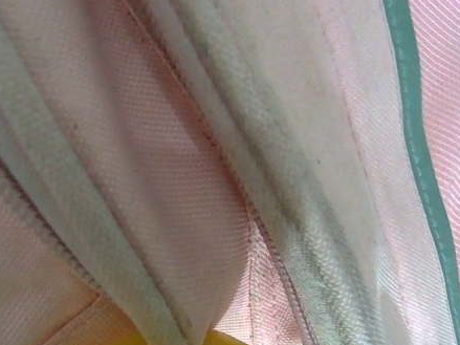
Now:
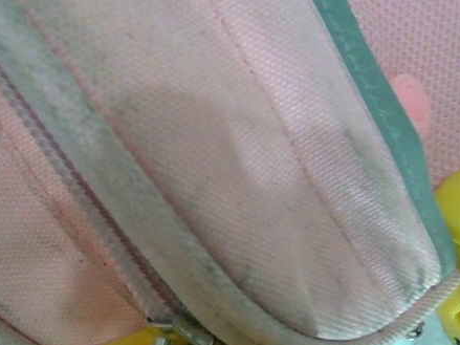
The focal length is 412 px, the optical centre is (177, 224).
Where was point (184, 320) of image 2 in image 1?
moved
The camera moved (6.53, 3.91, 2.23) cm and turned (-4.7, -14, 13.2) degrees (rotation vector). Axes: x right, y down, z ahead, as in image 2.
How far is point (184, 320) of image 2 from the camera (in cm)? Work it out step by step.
In image 1: it moved, so can't triangulate
Estimated depth ≈ 7.1 cm
